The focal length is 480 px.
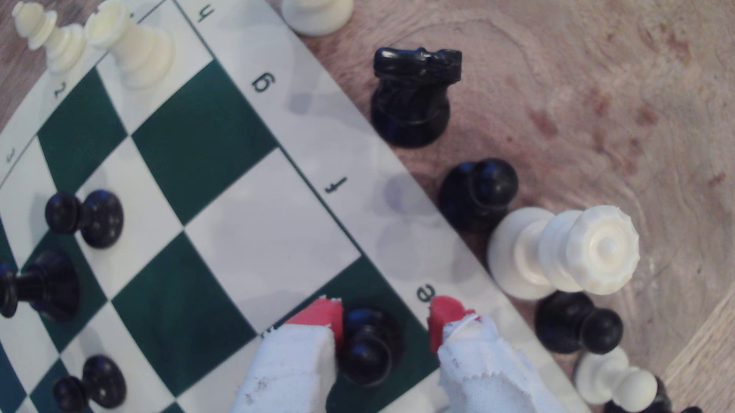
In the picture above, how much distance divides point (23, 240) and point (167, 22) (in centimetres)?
9.9

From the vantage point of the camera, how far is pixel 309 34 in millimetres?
133

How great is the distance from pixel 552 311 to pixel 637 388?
0.117ft

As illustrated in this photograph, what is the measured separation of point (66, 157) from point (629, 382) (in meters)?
0.189

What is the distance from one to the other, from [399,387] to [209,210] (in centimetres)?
7.3

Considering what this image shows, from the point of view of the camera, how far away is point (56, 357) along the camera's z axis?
0.121 meters

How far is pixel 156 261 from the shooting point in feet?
0.412

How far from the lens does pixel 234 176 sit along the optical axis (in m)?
0.128

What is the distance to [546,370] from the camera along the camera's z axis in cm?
12.4

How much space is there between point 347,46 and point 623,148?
9.2cm

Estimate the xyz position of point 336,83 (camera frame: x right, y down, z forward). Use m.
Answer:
(-0.014, -0.039, 0.132)

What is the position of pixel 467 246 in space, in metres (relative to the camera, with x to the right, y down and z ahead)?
(0.022, 0.008, 0.127)

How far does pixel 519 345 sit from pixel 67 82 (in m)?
0.182

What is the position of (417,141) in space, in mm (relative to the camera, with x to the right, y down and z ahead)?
(9, -20, 128)

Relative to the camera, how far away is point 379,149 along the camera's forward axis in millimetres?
130

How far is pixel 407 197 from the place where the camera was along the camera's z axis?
0.421ft

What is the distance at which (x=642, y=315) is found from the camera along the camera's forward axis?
12.6 cm

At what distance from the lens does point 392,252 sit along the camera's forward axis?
0.127 meters
